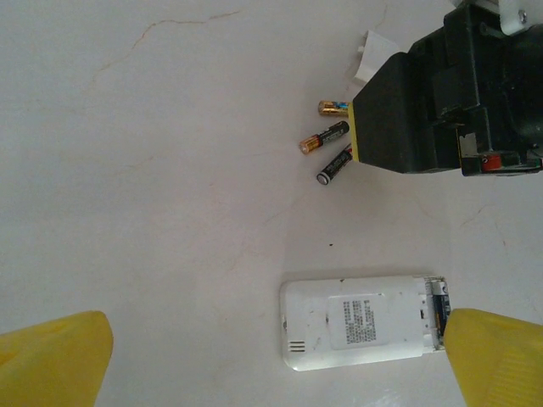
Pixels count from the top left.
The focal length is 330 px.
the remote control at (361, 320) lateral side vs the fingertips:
right
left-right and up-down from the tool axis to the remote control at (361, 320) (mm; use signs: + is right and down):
(54, 86)
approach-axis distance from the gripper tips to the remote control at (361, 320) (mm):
88
